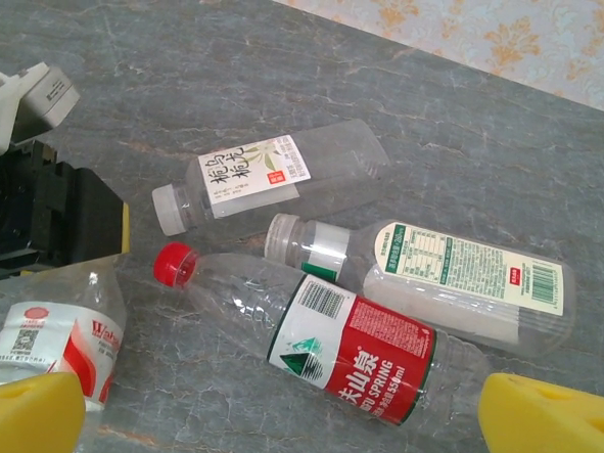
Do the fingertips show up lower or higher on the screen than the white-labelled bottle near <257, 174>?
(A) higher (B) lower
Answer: B
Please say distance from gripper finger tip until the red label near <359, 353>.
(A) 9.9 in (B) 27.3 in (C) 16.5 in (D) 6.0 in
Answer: D
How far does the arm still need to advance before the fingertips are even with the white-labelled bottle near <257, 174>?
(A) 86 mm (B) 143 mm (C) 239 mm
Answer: C
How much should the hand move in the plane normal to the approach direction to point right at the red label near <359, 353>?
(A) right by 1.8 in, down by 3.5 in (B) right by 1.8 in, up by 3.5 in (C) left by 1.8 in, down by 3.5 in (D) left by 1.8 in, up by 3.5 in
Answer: A
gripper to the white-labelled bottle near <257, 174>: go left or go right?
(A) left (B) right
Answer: A
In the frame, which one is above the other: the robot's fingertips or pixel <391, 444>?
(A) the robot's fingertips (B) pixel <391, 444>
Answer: A
